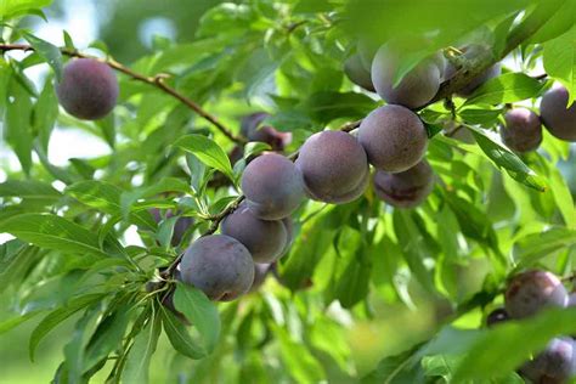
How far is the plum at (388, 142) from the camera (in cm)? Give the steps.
Edges: (357, 137), (428, 137)
Real size ≈ 4.4 cm
Apparent size = 428 − 357 = 71 px
Focal length ≈ 1730 px
Distance from the camera = focal length × real size ÷ apparent size = 1730 × 4.4 ÷ 71 = 107.2 cm
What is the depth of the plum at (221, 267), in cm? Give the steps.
Edges: (178, 267), (254, 267)
Real size ≈ 4.7 cm
Apparent size = 254 − 178 = 76 px
Distance from the camera = focal length × real size ÷ apparent size = 1730 × 4.7 ÷ 76 = 107.0 cm
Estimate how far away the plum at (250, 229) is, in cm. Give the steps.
Edges: (229, 213), (278, 256)
Real size ≈ 4.1 cm
Apparent size = √((278 − 229)² + (256 − 213)²) = 65 px
Distance from the camera = focal length × real size ÷ apparent size = 1730 × 4.1 ÷ 65 = 109.1 cm
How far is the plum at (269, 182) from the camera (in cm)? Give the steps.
Edges: (271, 152), (271, 220)
Real size ≈ 4.3 cm
Apparent size = 220 − 152 = 68 px
Distance from the camera = focal length × real size ÷ apparent size = 1730 × 4.3 ÷ 68 = 109.4 cm
